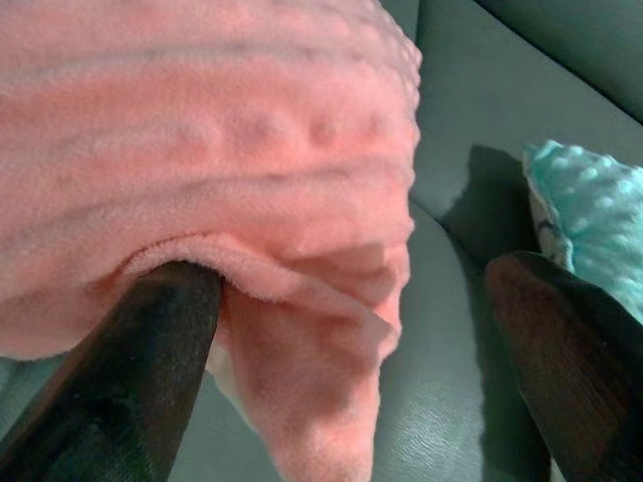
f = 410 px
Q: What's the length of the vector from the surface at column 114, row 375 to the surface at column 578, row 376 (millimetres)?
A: Approximately 74 millimetres.
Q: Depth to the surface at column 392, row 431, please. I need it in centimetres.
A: Depth: 20.9 centimetres.
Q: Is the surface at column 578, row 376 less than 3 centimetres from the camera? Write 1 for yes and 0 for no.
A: 0
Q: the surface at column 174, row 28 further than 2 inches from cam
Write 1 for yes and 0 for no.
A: 1
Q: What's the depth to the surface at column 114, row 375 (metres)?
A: It's roughly 0.058 metres from the lens.
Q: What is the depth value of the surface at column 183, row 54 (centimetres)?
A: Looks like 8.3 centimetres.
